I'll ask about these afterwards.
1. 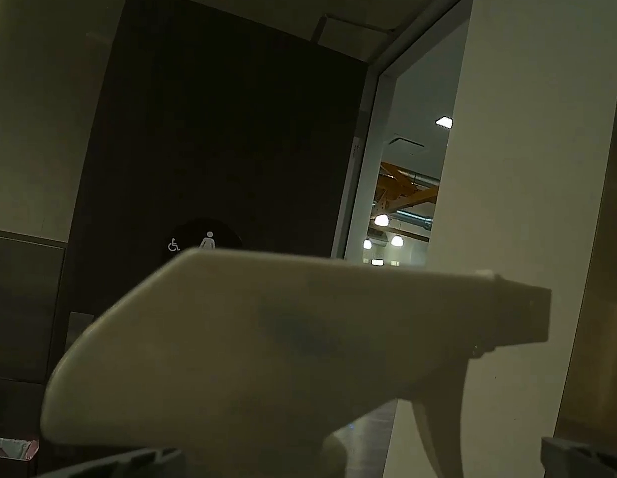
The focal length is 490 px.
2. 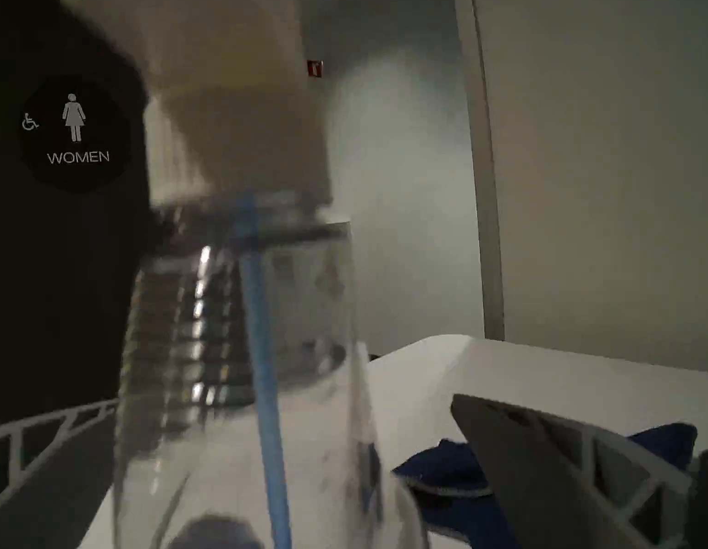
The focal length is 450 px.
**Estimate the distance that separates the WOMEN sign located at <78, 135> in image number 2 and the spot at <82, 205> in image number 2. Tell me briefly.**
0.18 metres or so.

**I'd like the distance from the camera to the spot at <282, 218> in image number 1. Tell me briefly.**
Close to 1.83 metres.

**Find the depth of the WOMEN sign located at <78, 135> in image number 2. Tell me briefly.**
1.04 metres.

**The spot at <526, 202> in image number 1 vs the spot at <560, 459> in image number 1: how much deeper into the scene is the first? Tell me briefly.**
Roughly 0.29 metres.

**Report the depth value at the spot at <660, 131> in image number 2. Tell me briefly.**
Estimated at 0.53 metres.

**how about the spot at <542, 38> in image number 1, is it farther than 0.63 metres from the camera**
no

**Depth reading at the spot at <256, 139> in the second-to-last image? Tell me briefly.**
1.81 metres from the camera.

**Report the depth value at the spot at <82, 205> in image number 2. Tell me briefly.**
Approximately 1.06 metres.

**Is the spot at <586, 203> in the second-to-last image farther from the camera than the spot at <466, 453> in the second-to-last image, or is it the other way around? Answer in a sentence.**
The spot at <466, 453> in the second-to-last image is more distant.

